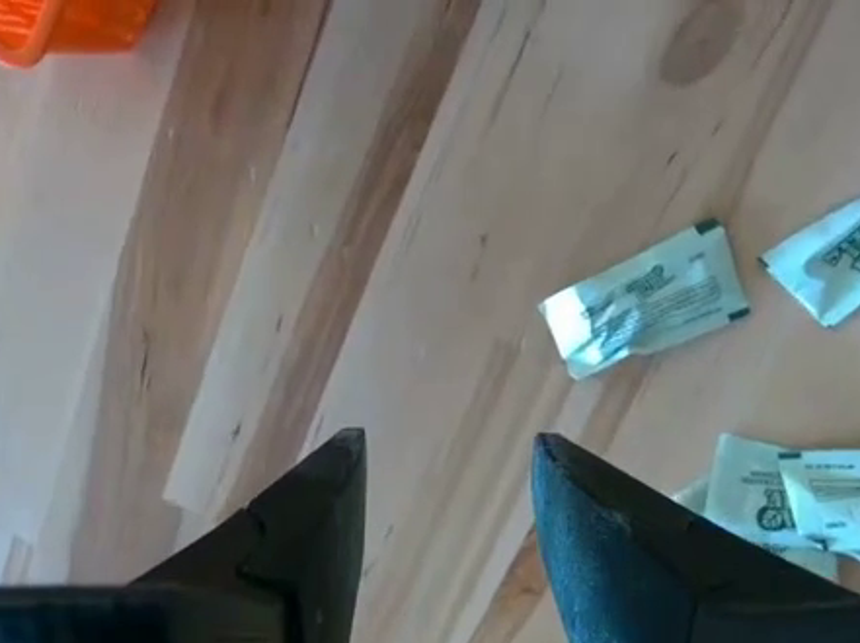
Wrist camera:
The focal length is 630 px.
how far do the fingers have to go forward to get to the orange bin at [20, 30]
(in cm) 8.8 cm or so.
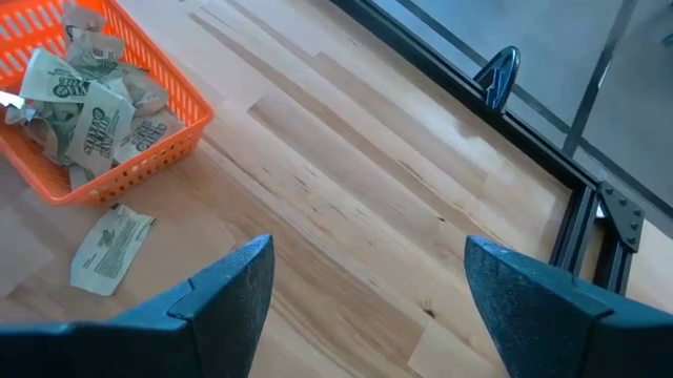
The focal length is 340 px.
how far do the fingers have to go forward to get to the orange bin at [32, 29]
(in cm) 17.9 cm or so.
